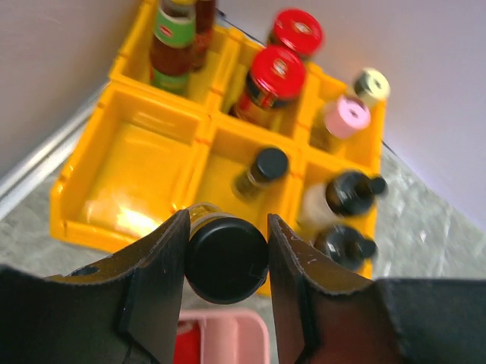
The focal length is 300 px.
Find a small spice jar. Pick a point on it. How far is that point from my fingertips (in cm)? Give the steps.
Where the fingertips would meet: pixel (230, 219), depth ≈ 14.9 cm
Small spice jar: pixel (226, 250), depth ≈ 12.9 cm
Forward = object depth − fingertip depth = 12.9 − 14.9 = -2.0 cm
Right of the fingertips ≈ -0.1 cm
Down from the fingertips ≈ 1.1 cm
Straight-line distance = √(forward² + right² + down²) = √((-2.0)² + (-0.1)² + 1.1²) = 2.3 cm
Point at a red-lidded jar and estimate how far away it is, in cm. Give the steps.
Location: (298, 30)
Edges: (274, 22), (323, 45)
Span in the image = √((323 − 274)² + (45 − 22)²) = 54 px
True span ≈ 6.4 cm
Depth = focal length × true span ÷ span in the image = 300 × 6.4 ÷ 54 = 35.6 cm
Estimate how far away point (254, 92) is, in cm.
33.4
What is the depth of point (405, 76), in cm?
41.6
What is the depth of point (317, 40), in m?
0.352
